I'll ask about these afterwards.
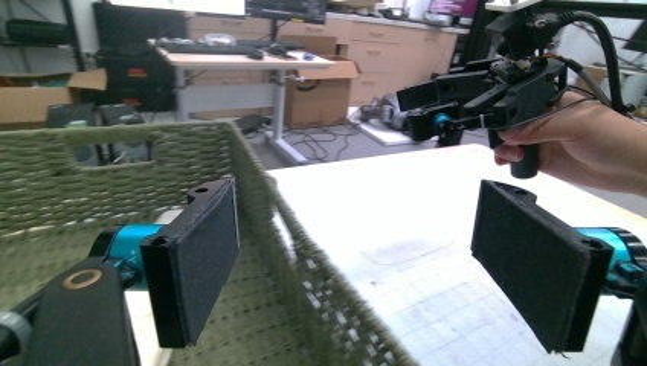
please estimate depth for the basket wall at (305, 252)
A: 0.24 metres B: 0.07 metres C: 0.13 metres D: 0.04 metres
A
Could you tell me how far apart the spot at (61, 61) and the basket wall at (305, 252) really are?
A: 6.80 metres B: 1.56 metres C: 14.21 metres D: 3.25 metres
D
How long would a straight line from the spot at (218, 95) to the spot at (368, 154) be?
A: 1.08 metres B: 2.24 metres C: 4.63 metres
A
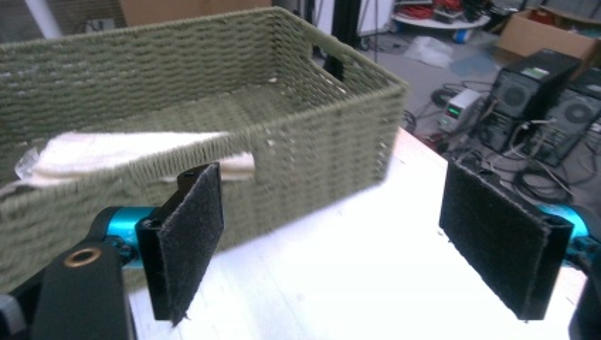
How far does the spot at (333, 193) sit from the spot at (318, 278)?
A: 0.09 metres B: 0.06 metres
A
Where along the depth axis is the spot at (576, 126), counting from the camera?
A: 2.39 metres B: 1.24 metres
B
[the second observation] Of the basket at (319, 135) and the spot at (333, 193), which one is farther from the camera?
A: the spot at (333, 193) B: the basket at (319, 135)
A
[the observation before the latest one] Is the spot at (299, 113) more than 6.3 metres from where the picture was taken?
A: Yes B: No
B
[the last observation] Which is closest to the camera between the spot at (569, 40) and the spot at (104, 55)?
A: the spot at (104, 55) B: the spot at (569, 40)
A
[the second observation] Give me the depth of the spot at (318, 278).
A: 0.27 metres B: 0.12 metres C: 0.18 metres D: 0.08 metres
A
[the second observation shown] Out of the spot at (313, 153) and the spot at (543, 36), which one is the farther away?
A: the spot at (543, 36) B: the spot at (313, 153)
A
